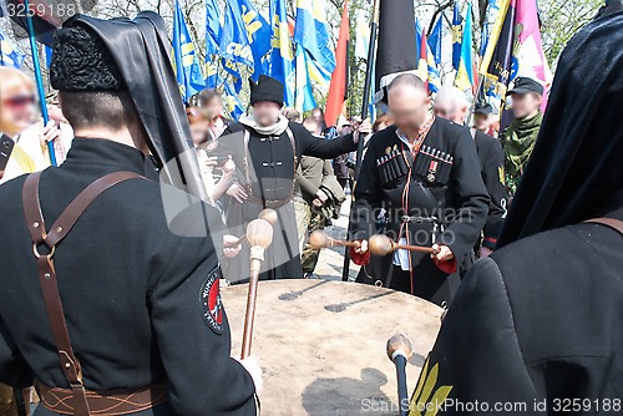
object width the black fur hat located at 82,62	0.2 m.
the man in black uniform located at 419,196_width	0.6 m.
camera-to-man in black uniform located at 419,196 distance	2.9 m.
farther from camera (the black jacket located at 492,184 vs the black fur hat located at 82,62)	The black jacket.
